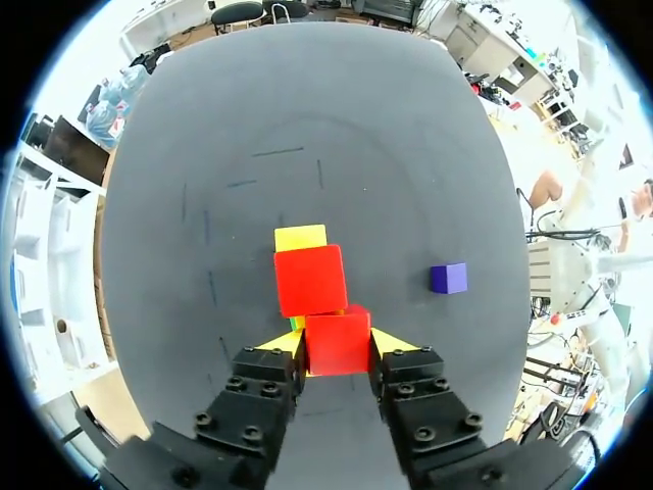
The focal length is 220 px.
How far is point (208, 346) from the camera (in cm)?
18.7
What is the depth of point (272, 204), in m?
0.213
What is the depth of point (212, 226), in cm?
20.2
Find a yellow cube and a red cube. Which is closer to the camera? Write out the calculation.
Yellow cube: at (301, 237), depth: about 12.5 cm
Red cube: at (337, 341), depth: about 9.3 cm
Depths: 9.3 < 12.5
Closer: red cube
